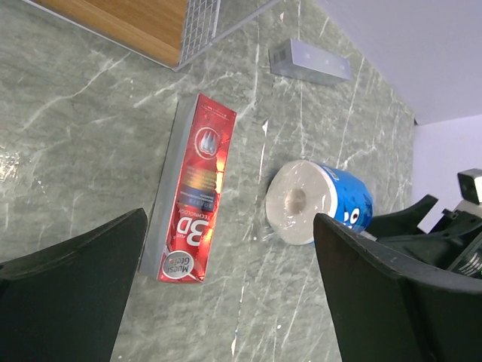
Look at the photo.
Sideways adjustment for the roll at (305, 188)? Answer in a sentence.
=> The off-center distance of the roll at (305, 188) from the gripper centerline is 8.8 cm right.
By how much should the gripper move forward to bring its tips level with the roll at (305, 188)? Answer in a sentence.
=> The forward distance from the fingertips along the tool axis to the roll at (305, 188) is 15.7 cm.
